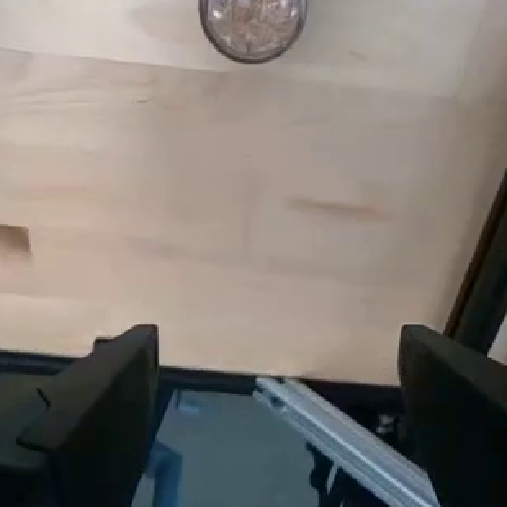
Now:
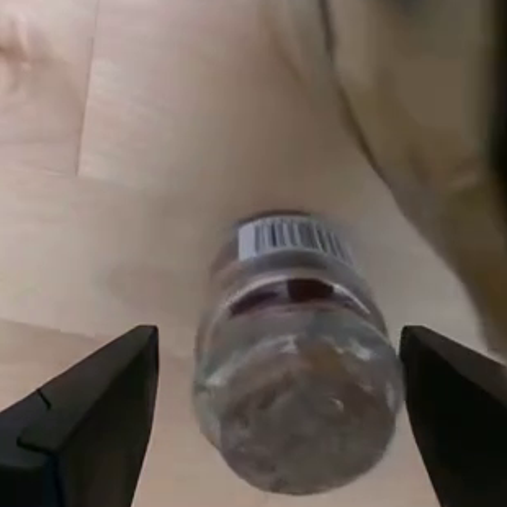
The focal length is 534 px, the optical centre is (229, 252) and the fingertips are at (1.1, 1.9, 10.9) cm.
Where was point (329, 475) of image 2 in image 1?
[272, 35]
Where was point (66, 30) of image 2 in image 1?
out of view
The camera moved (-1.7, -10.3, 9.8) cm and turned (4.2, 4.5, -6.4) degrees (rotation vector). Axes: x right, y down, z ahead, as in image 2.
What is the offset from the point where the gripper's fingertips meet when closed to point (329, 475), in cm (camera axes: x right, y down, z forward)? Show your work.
Match in image 1: (272, 35)
Lens distortion: small
Corrected for the turn = (272, 35) rotated by (-4.2, -4.5, 6.4) degrees = (250, 84)
Disparity in y = 84 - 475 = -391 px
Pixels from centre = 84 - 252 = -168 px
Depth = (focal length * move down - pixels from centre * move ahead) / disparity = (534 * (-10.3) - (-168) * 9.8) / (-391) = (-5500.2 - (-1646.4)) / (-391) = -3853.8 / (-391) = 9.9 cm
Right of the camera = (x - centre x) * depth / focal length = (329 - 229) * 9.9 / 534 = 1.9 cm
Down from the camera = (y - centre y) * depth / focal length = (475 - 252) * 9.9 / 534 = 4.1 cm
Offset = (right, down, depth) - fingertips = (1.9, 4.1, 9.9) - (1.1, 1.9, 10.9) = (0.8, 2.2, -1.0) cm
Would the fingertips close on that exact spot? maybe
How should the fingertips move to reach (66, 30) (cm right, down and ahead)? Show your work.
Match in image 1: out of view, so can't triangulate
Depth by eye ~ 11.9 cm
Right of the camera = (x - centre x) * depth / focal length = (66 - 229) * 11.9 / 534 = -3.6 cm
Down from the camera = (y - centre y) * depth / focal length = (30 - 252) * 11.9 / 534 = -4.9 cm
Offset = (right, down, depth) - fingertips = (-3.6, -4.9, 11.9) - (1.1, 1.9, 10.9) = (-4.7, -6.8, 1.0) cm
Would the fingertips close on that exact spot? no
